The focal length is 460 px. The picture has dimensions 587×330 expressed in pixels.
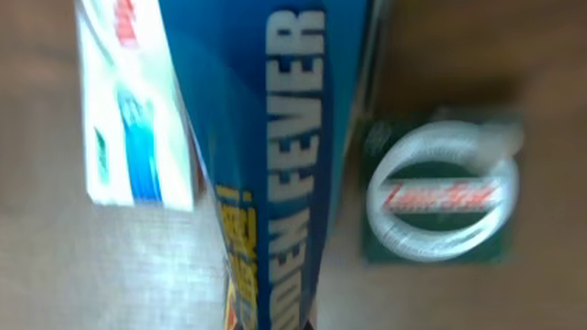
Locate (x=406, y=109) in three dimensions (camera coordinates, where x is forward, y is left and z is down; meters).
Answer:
(0.205, -0.050, -0.024)

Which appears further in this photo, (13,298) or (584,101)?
(13,298)

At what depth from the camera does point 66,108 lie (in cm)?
22.0

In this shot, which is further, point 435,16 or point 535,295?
point 535,295

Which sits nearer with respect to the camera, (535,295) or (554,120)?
(554,120)

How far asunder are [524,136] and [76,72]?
0.683ft

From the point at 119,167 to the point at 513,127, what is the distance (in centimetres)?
16.2

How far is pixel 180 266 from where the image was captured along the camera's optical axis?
0.236m

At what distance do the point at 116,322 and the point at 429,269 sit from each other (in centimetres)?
17.4

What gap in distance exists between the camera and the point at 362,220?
0.195 metres

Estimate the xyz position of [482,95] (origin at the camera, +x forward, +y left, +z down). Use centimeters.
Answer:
(20.0, -8.1, -3.0)

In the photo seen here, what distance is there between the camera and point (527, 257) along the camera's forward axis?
0.217m

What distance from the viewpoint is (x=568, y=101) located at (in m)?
0.198

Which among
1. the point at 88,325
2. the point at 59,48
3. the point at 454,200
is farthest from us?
the point at 88,325

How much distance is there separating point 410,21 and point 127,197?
0.143 m

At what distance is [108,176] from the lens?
19.5cm

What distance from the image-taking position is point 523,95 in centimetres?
19.9

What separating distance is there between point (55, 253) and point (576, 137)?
0.867 feet

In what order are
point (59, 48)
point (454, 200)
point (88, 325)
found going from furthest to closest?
point (88, 325)
point (59, 48)
point (454, 200)

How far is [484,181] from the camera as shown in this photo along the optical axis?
0.603 ft

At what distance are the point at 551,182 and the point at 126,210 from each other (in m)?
0.204

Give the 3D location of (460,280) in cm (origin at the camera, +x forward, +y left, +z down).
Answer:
(22.3, -8.1, 5.7)

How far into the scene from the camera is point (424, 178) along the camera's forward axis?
186 millimetres
